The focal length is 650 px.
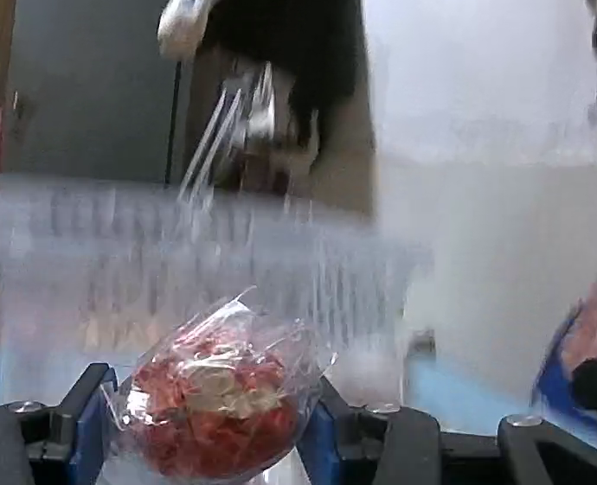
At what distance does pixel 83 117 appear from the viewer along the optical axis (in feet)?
8.624

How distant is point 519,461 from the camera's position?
3.61 inches

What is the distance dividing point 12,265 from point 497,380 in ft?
3.136

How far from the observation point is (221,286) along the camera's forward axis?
338mm

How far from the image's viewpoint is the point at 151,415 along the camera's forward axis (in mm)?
126

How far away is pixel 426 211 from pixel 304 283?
95.4cm

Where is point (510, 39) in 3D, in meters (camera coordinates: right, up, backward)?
(0.391, 0.360, -1.082)

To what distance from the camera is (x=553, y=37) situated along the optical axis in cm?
99.3

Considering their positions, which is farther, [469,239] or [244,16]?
[244,16]

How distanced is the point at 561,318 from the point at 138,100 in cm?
223.4

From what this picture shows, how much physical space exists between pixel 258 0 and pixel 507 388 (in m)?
0.950

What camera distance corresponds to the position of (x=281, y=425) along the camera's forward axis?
0.434 ft

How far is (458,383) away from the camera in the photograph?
0.563 meters

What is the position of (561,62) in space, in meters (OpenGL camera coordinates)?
(0.443, 0.290, -0.975)

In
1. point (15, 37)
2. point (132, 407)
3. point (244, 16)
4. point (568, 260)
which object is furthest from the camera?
point (15, 37)

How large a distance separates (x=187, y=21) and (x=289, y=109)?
0.342m

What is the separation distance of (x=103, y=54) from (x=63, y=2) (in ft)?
0.959

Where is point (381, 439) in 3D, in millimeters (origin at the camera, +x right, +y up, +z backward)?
(16, -37, -116)

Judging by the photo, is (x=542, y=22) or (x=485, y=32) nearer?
(x=542, y=22)

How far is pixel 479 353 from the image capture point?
1.125m

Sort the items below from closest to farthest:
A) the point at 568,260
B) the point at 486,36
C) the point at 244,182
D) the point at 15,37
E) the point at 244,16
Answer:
the point at 568,260
the point at 486,36
the point at 244,16
the point at 244,182
the point at 15,37

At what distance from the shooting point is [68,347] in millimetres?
305

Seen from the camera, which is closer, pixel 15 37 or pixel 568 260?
pixel 568 260
